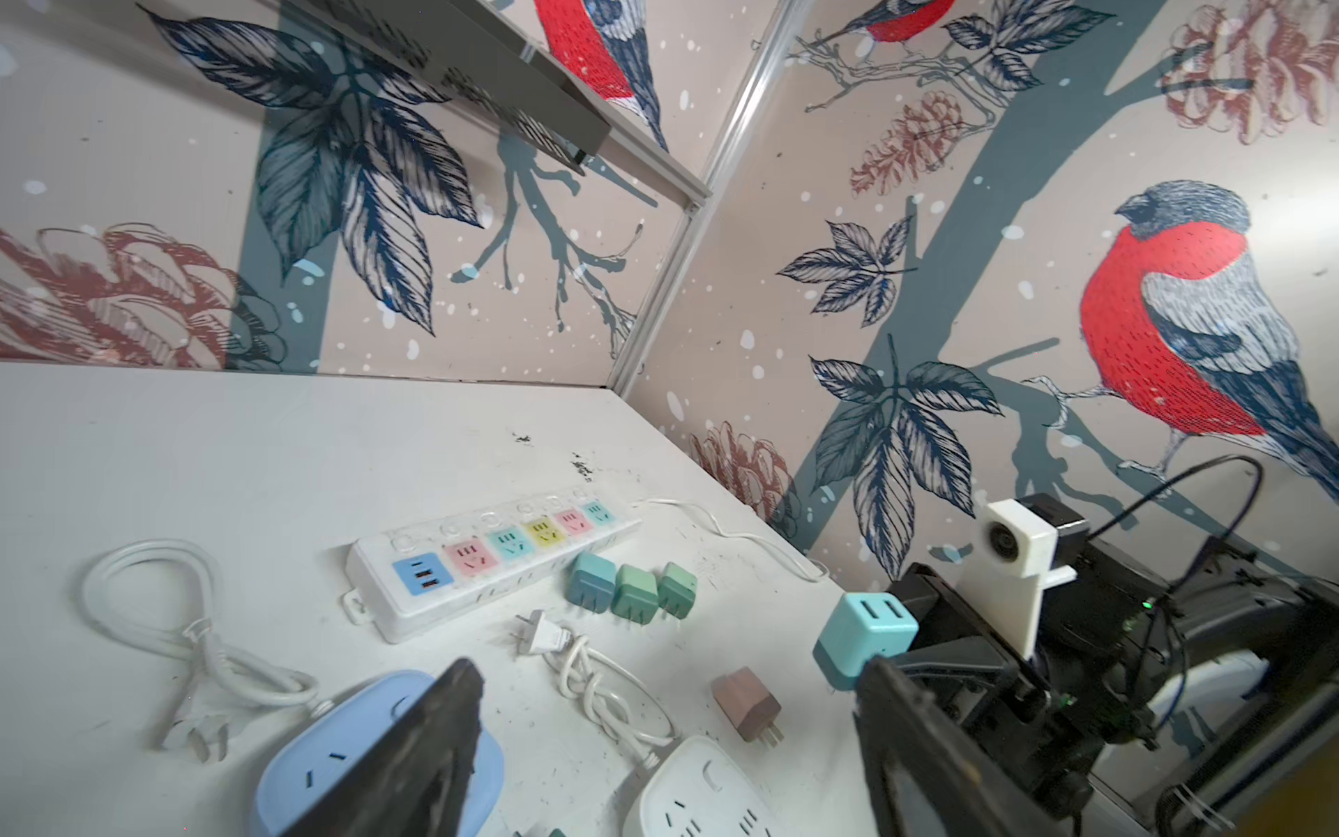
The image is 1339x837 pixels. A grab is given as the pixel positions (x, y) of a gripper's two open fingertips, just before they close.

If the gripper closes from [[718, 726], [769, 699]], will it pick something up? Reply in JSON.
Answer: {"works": true}

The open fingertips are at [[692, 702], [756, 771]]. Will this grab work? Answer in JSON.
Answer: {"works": false, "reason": "misses"}

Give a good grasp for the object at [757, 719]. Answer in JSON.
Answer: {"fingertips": [[714, 676], [767, 748]]}

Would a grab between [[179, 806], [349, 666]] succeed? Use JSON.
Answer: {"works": true}

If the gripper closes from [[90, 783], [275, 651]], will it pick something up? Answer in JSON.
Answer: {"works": true}

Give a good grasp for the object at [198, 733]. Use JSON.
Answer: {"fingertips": [[151, 713], [334, 687]]}

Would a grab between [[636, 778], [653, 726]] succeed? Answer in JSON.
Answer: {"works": false, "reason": "off_balance"}

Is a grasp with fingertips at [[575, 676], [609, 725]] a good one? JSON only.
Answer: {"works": false, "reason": "too_narrow"}

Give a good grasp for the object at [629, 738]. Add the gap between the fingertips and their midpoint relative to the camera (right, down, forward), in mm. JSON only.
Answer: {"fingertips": [[576, 719], [607, 683]], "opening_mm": 42, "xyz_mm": [-58, 213, 366]}

